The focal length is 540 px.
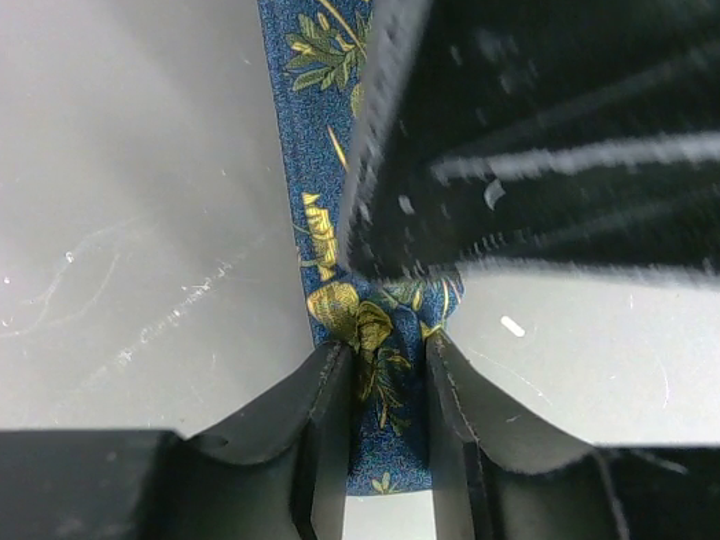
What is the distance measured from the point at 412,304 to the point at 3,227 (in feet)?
0.349

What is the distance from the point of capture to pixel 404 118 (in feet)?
0.214

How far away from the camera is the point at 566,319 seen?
0.503 feet

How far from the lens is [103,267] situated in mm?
144

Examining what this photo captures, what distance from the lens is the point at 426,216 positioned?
81 millimetres

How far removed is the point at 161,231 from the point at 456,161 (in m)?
0.097

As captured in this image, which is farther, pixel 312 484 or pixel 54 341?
pixel 54 341

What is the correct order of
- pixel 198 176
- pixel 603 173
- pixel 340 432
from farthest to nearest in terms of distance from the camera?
1. pixel 198 176
2. pixel 340 432
3. pixel 603 173

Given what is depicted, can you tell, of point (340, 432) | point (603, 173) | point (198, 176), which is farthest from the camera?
point (198, 176)

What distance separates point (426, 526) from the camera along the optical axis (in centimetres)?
17.3

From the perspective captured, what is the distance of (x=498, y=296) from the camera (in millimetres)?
151

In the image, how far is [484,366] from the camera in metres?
0.157

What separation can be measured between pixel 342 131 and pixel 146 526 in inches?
4.14

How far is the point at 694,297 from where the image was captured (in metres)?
0.153

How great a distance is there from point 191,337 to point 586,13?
129mm

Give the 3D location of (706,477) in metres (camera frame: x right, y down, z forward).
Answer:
(0.021, 0.013, 0.031)

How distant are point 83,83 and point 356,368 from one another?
0.096m

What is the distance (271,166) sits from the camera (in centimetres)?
13.8

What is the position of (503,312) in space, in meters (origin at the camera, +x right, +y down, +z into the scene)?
(0.041, 0.012, 0.152)

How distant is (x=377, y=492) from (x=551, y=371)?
63 millimetres

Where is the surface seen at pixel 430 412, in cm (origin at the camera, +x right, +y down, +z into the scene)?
(1.7, 3.4, 12.5)

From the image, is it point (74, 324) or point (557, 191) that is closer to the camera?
point (557, 191)

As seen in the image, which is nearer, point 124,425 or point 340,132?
point 340,132
